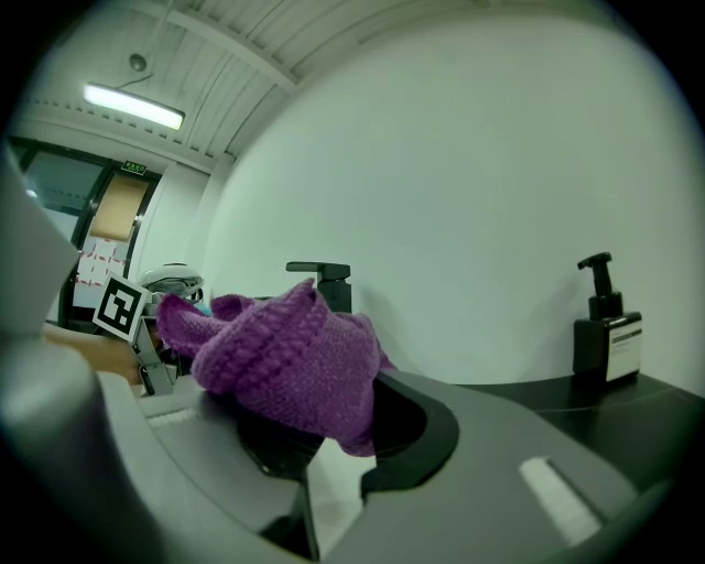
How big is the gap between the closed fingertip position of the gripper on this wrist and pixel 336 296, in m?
0.134

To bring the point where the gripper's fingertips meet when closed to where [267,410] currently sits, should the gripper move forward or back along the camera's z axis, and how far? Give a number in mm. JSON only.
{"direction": "back", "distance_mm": 56}

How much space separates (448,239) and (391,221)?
10.1 centimetres

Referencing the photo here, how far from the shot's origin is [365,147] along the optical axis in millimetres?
341

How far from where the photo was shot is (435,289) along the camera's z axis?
0.724 ft

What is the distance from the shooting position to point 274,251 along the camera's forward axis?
489 millimetres

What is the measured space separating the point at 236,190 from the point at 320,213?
45.66 inches

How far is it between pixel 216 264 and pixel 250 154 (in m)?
0.951

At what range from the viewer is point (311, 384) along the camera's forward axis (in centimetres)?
6.2

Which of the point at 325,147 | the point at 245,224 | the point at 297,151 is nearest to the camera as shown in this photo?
the point at 325,147

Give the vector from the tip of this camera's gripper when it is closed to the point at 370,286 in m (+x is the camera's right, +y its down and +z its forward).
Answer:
(0.036, -0.043, 0.175)

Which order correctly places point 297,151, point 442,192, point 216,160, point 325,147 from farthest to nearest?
point 216,160
point 297,151
point 325,147
point 442,192

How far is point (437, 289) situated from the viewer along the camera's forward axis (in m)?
0.219

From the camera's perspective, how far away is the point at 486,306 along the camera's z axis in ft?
0.587

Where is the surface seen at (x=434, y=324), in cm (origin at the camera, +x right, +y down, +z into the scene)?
(11.3, 6.0, 21.4)

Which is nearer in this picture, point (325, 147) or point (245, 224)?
point (325, 147)

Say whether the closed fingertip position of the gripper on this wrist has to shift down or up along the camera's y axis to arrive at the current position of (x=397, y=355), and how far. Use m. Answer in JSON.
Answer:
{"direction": "down", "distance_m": 0.060}

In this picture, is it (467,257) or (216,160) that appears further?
(216,160)

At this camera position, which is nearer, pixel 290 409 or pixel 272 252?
pixel 290 409

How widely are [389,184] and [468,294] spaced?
0.784ft

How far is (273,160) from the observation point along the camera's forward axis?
2.223 feet

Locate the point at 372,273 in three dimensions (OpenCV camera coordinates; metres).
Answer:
(0.033, -0.013, 0.283)

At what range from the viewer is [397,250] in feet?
0.861

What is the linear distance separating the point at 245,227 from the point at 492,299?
0.930 metres

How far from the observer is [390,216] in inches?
10.92

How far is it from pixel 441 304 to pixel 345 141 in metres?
0.485

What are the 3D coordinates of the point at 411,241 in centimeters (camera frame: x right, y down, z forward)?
(9.1, -6.3, 25.1)
